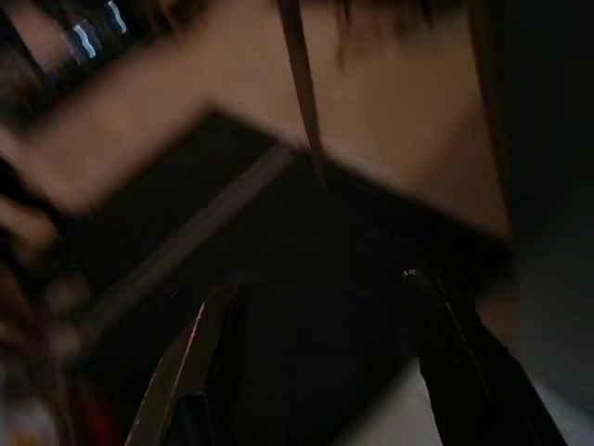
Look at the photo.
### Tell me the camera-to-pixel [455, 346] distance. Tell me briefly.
Roughly 8.0 cm.

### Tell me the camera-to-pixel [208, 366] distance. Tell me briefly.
Roughly 7.3 cm.

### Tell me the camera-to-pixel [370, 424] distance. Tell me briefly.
Roughly 81.7 cm.

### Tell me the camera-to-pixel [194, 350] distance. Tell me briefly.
Roughly 7.6 cm.

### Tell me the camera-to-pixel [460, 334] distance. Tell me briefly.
Roughly 8.0 cm.

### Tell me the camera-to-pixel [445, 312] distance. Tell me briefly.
Roughly 8.6 cm.

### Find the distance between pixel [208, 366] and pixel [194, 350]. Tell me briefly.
They're about 0.5 cm apart.

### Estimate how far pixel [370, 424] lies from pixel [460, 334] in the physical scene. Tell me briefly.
About 86.6 cm.

